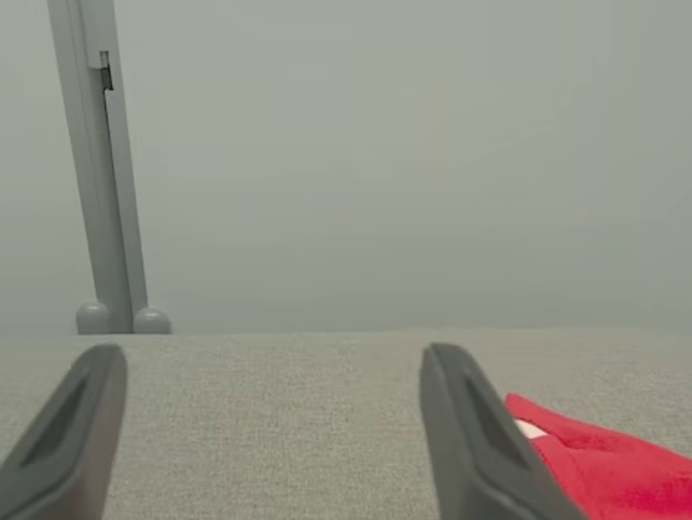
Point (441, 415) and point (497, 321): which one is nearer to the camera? Point (441, 415)
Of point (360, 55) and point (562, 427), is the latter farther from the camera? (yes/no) No
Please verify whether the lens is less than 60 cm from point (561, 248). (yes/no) No
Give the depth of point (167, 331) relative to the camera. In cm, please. About 76.6 cm
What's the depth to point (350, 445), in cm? About 34.8 cm
